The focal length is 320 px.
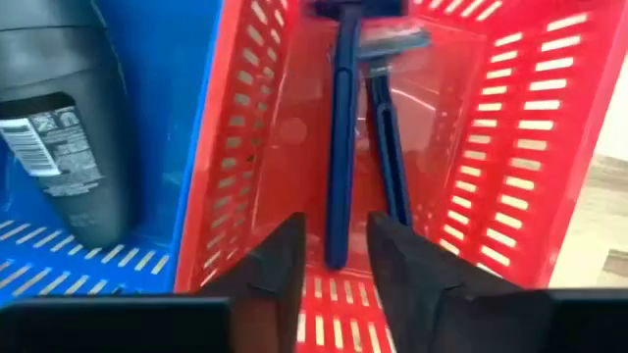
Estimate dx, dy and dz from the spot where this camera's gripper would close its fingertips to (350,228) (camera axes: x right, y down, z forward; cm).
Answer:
(0.7, 0.6, 4.2)

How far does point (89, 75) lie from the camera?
0.369ft

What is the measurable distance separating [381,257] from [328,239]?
0.168 ft

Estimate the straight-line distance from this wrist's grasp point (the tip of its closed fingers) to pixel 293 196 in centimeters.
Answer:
4.6

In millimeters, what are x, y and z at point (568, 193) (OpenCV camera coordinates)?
(80, 5, 98)

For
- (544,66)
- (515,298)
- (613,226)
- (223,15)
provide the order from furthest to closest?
(613,226) > (544,66) > (223,15) > (515,298)

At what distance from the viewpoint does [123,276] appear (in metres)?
0.127

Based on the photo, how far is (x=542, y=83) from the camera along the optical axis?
11.4cm

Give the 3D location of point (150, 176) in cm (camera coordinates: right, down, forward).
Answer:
(-7.5, 0.0, 14.7)

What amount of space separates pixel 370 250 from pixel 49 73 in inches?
4.75

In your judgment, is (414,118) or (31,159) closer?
(31,159)

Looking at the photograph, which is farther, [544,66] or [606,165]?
[606,165]

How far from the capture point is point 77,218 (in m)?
0.128

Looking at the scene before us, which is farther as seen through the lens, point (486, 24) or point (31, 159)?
point (486, 24)

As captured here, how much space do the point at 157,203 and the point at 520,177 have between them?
0.153 metres

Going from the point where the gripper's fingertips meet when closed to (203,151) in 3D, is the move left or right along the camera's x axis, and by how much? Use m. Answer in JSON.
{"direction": "left", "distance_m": 0.042}

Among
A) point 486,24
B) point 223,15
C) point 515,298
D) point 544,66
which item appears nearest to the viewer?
point 515,298

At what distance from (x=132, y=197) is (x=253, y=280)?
0.101 meters

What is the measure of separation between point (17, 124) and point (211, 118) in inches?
2.97

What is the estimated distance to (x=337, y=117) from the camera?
0.131 metres

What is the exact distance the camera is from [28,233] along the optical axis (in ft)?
0.449

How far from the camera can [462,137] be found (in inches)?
5.79

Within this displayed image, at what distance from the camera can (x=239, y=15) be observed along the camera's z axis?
8.7 cm

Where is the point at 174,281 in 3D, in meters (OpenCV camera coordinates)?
(-0.042, 0.032, 0.096)

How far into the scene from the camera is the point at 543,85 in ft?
0.372

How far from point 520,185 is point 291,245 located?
0.090m

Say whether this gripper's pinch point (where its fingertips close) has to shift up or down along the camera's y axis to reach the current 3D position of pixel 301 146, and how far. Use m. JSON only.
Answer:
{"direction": "up", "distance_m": 0.032}
